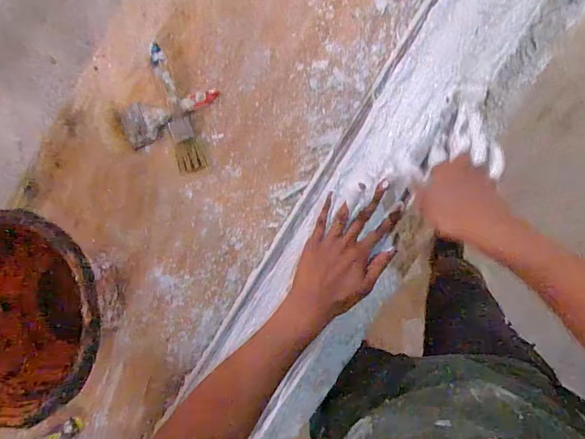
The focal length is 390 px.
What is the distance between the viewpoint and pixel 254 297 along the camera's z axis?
548 mm

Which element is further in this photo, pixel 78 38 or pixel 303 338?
pixel 78 38

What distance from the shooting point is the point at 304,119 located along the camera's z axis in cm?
58.8

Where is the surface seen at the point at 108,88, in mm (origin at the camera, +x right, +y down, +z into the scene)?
(-291, -207, 620)

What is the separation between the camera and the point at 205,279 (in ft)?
1.985

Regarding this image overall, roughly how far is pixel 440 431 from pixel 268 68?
51.3 centimetres

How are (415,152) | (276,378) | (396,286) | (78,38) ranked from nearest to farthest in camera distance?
(276,378)
(415,152)
(396,286)
(78,38)

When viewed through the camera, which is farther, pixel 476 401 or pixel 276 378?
pixel 276 378

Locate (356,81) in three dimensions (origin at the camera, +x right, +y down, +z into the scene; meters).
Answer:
(0.095, -0.204, 0.579)

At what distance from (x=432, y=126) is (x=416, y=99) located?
0.041m

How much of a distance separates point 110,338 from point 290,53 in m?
0.520

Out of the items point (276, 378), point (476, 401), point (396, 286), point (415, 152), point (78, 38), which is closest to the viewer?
point (476, 401)

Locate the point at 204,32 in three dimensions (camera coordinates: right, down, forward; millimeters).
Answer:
(-138, -292, 612)

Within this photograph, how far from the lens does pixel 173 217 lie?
24.12 inches

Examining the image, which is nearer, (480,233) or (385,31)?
(385,31)

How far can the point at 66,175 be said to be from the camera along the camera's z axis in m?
0.621

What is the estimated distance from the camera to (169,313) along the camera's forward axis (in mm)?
620

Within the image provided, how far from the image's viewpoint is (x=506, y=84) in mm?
541

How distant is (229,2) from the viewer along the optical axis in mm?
608

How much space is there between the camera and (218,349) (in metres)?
0.545

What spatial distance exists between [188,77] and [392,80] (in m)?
0.307

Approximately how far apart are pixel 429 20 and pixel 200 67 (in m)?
0.336

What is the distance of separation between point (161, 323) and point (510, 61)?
640 mm
